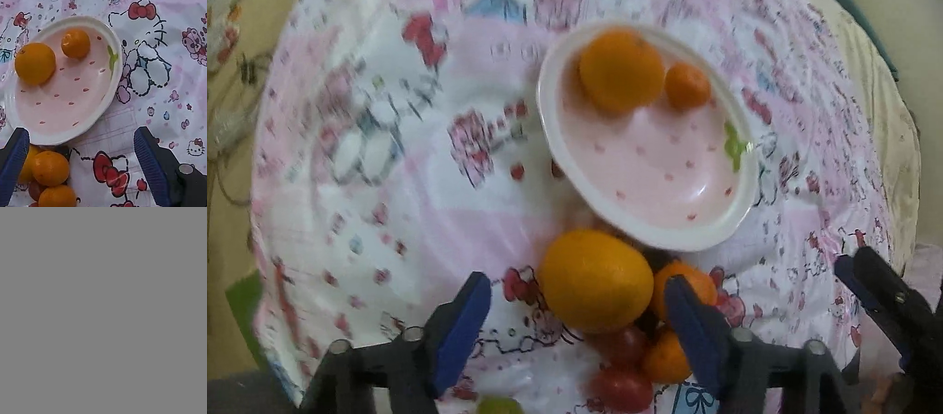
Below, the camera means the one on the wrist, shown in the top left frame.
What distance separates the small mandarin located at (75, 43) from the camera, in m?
Approx. 0.271 metres
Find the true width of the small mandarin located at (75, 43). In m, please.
Approx. 0.042 metres
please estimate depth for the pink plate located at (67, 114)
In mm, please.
Approx. 264 millimetres
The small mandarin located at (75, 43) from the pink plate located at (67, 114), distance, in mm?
Approx. 97 millimetres
